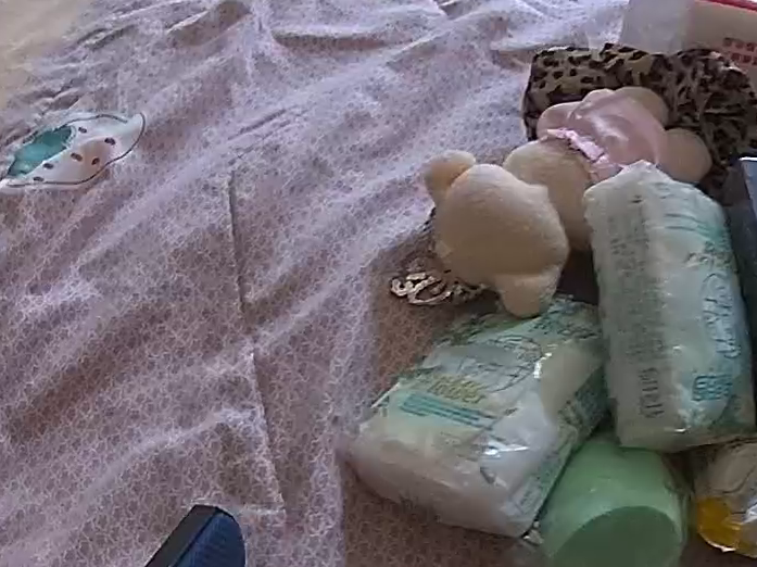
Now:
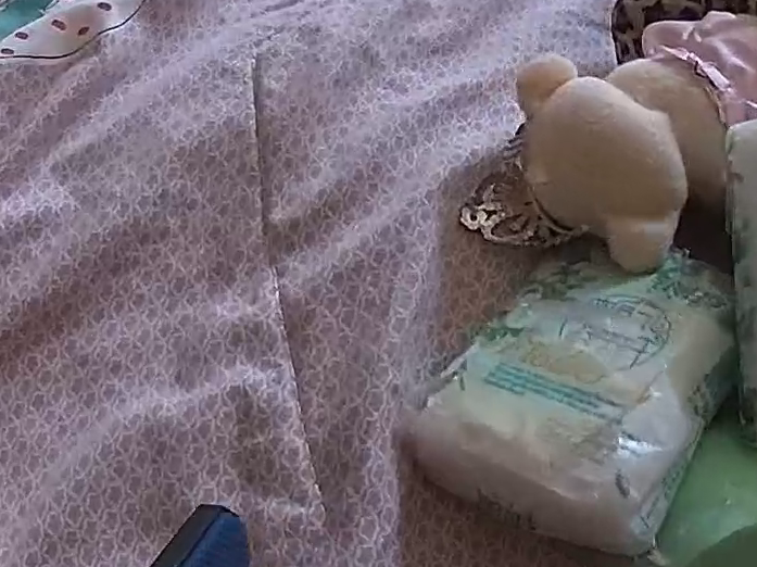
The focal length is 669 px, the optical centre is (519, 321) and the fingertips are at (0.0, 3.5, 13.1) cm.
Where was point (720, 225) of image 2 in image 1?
[601, 271]
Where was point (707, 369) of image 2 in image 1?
[577, 387]
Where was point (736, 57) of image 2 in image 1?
[611, 128]
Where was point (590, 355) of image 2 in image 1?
[476, 382]
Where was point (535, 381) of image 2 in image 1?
[435, 405]
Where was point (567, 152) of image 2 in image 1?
[462, 228]
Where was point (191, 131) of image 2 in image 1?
[183, 236]
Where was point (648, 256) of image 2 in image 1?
[531, 304]
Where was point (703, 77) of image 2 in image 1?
[576, 151]
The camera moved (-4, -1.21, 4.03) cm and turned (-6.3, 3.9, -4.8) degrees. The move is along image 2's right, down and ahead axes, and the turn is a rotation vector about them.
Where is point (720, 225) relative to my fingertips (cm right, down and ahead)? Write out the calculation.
In image 1: (601, 271)
Lens distortion: small
With the camera's turn undone = (601, 271) rotated by (6.3, -3.9, 4.8) degrees = (563, 202)
Shift in x = 563 − 720 = -157 px
Pixels from centre = 563 − 519 = 44 px
Depth = (focal length × move right − pixels from centre × move ahead) / shift = (669 × (-4) − 44 × 4.03) / (-157) = (-2676 − 177.32) / (-157) = -2853.32 / (-157) = 18.2 cm
Right of the camera ≈ 5.7 cm
Down from the camera ≈ -2.7 cm
From the fingertips = (right, down, depth) − fingertips = (5.7, -2.7, 18.2) − (0.0, 3.5, 13.1) = (5.7, -6.2, 5.1) cm
Would the fingertips close on that exact spot? no
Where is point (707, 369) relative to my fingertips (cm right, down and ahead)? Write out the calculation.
In image 1: (577, 387)
Lens distortion: small
With the camera's turn undone = (577, 387) rotated by (6.3, -3.9, 4.8) degrees = (529, 316)
Shift in x = 529 − 707 = -178 px
Pixels from centre = 529 − 519 = 10 px
Depth = (focal length × move right − pixels from centre × move ahead) / shift = (669 × (-4) − 10 × 4.03) / (-178) = (-2676 − 40.3) / (-178) = -2716.3 / (-178) = 15.3 cm
Right of the camera = (x − centre x) × depth / focal length = (707 − 519) × 15.3 / 669 = 4.3 cm
Down from the camera = (y − centre y) × depth / focal length = (369 − 321) × 15.3 / 669 = 1.1 cm
From the fingertips = (right, down, depth) − fingertips = (4.3, 1.1, 15.3) − (0.0, 3.5, 13.1) = (4.3, -2.4, 2.2) cm
Would the fingertips close on that exact spot? no
